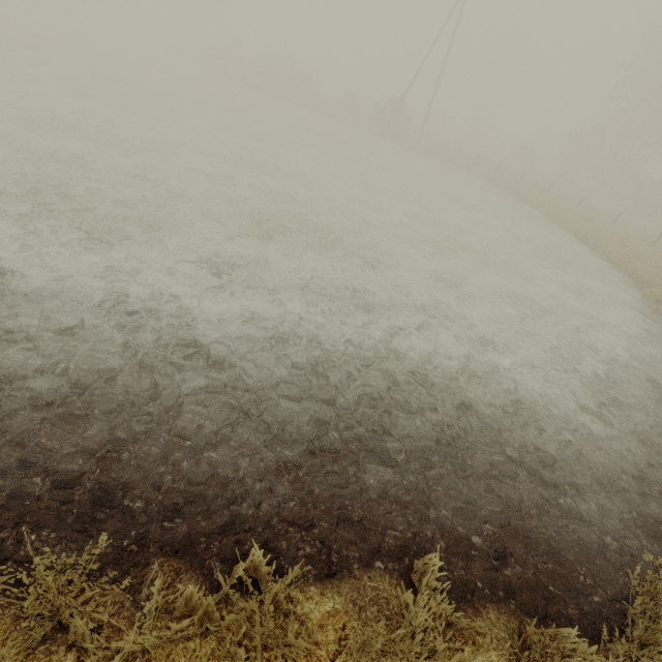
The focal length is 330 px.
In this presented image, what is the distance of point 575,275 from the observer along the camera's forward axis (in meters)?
11.6

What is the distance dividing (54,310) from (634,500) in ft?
24.3

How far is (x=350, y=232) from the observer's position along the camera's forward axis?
914cm

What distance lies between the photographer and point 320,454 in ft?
11.1

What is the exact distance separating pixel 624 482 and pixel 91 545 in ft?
18.9

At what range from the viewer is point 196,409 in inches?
135

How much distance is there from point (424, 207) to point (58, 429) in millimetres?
13995

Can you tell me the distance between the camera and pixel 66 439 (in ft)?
9.39

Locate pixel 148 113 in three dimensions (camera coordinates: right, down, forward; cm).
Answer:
(-784, -935, 1422)

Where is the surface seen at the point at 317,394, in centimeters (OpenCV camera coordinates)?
(-17, 78, 404)

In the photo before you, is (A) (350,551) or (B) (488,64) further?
(B) (488,64)

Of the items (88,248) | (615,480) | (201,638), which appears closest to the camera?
(201,638)

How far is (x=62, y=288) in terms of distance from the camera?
4391mm

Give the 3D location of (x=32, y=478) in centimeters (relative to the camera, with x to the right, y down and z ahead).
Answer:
(-231, 114, 256)

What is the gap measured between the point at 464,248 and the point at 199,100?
19760mm

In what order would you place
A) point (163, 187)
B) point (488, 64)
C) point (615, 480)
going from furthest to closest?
point (488, 64) → point (163, 187) → point (615, 480)

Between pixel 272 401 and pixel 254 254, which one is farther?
pixel 254 254

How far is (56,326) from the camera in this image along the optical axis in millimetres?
3850

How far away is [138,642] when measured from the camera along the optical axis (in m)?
1.91

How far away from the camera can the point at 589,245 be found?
1579 cm

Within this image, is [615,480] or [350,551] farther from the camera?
[615,480]
